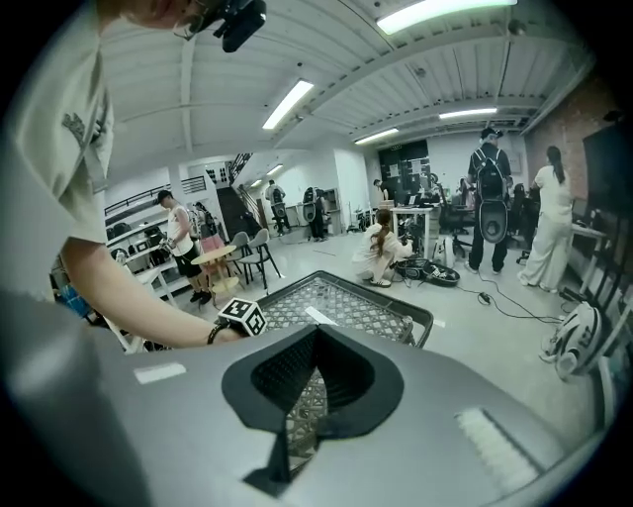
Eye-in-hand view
How far away does the table at (214, 255) sit from the point where this was shot? A rough figure will do.
5 feet

Give the 3D distance separating the spot at pixel (206, 248) and the spot at pixel (399, 317). A rough figure will do.
11 feet

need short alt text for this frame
Fisheye view of people in a busy workshop

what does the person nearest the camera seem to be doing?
Handling or setting up the gripper

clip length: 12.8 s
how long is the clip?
12.8 s

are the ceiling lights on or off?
The ceiling lights are on.

